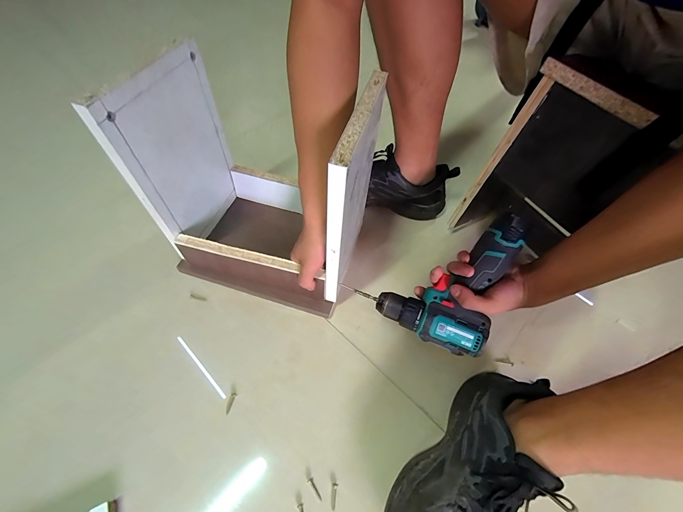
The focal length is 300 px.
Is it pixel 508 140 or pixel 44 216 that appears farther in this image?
pixel 44 216

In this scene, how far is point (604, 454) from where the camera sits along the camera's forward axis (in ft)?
0.91

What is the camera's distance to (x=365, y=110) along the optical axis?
32.9cm

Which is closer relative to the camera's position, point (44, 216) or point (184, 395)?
point (184, 395)

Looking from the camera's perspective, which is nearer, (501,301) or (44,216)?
(501,301)

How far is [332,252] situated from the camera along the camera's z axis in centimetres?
39.4

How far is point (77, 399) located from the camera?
0.43 meters

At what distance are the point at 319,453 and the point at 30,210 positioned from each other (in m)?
1.23

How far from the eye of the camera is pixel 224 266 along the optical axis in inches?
20.21

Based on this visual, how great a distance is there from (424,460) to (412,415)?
0.226 ft

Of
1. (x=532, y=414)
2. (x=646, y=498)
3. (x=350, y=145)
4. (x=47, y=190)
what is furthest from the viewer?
(x=47, y=190)

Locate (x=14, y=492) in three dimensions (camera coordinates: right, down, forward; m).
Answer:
(-0.407, 0.295, 0.369)

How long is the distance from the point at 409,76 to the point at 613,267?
1.168 ft

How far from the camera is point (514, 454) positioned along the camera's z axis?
320 mm

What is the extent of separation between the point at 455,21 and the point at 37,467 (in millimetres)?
801

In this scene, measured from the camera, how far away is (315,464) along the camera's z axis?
40.4 cm

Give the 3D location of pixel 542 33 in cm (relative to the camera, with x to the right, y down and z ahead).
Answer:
(26.9, -29.8, 39.6)

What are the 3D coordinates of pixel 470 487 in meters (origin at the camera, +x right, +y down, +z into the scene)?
(0.142, 0.254, 0.325)

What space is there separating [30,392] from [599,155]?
0.85m

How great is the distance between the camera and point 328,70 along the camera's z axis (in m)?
0.34

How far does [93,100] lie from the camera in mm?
315

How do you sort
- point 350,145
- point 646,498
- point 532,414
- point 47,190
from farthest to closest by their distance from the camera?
point 47,190 → point 646,498 → point 532,414 → point 350,145

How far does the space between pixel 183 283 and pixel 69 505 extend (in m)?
0.32
